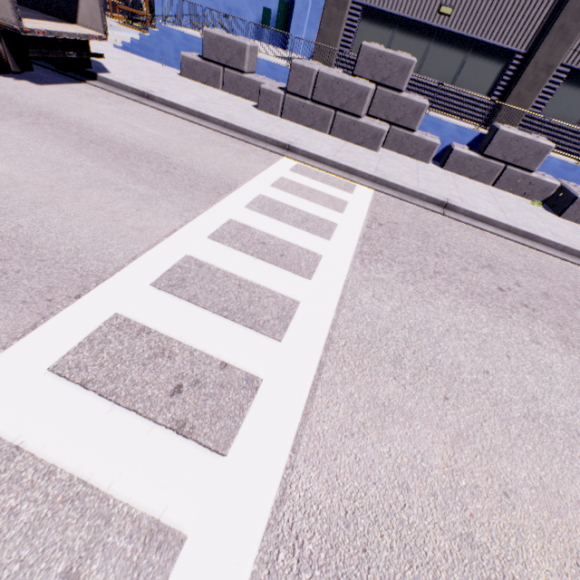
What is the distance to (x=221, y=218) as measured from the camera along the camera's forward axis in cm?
538

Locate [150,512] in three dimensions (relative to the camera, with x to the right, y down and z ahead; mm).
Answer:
(-1038, 1660, 2164)

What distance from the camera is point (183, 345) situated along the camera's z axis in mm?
3254

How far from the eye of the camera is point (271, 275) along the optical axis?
178 inches

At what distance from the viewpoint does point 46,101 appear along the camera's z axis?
24.6 feet

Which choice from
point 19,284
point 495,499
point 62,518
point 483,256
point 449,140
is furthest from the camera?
point 449,140

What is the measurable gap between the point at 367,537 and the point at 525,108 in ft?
50.6

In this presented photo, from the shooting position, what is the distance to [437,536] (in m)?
2.49

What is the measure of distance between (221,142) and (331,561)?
359 inches

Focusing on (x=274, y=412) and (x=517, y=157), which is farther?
(x=517, y=157)

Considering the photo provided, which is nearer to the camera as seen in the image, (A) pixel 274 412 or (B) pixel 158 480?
(B) pixel 158 480

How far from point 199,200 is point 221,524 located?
16.7 feet

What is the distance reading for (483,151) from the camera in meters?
10.6

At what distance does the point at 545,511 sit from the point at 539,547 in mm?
388

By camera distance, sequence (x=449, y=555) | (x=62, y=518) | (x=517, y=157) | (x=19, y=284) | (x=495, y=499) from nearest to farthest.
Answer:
(x=62, y=518)
(x=449, y=555)
(x=495, y=499)
(x=19, y=284)
(x=517, y=157)

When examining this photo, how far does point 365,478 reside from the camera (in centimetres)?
269

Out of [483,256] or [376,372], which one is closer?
[376,372]

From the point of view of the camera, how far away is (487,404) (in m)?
3.66

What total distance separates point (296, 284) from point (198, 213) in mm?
2361

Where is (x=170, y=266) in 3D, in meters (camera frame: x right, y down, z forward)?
(-1.70, -0.33, 4.13)

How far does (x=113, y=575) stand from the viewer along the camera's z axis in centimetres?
190

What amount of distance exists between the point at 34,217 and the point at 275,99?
31.2 ft

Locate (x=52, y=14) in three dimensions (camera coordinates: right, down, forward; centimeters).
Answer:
(-756, -876, 921)
